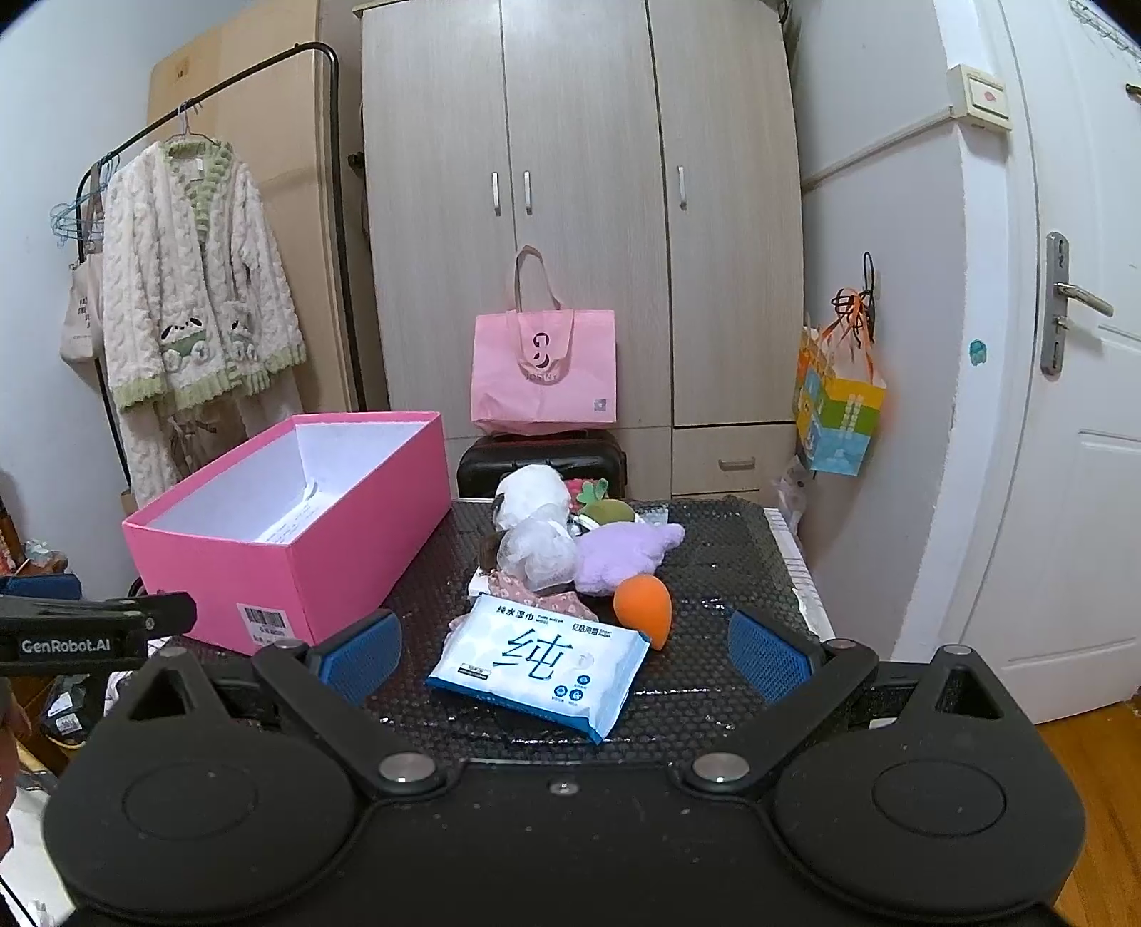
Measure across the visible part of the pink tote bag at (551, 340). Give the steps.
Actual size ≈ 31.0 cm
Opposite edges: (474, 340), (615, 340)
Apparent size = 615 - 474 = 141 px
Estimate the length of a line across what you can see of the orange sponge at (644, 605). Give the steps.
Actual size ≈ 4.6 cm
Opposite edges: (618, 586), (670, 624)
Apparent size = sqrt((670 - 618)^2 + (624 - 586)^2) = 64 px
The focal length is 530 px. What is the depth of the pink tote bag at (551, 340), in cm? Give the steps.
Distance from the camera = focal length * actual size / apparent size = 530 * 31.0 / 141 = 116.5 cm
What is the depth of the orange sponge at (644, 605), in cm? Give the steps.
Distance from the camera = focal length * actual size / apparent size = 530 * 4.6 / 64 = 38.1 cm
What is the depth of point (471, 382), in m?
1.254
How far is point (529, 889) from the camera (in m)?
0.039
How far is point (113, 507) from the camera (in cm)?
125.5
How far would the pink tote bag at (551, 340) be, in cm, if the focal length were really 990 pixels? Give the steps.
Distance from the camera = focal length * actual size / apparent size = 990 * 31.0 / 141 = 217.7 cm
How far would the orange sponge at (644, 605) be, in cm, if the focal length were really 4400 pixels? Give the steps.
Distance from the camera = focal length * actual size / apparent size = 4400 * 4.6 / 64 = 316.2 cm
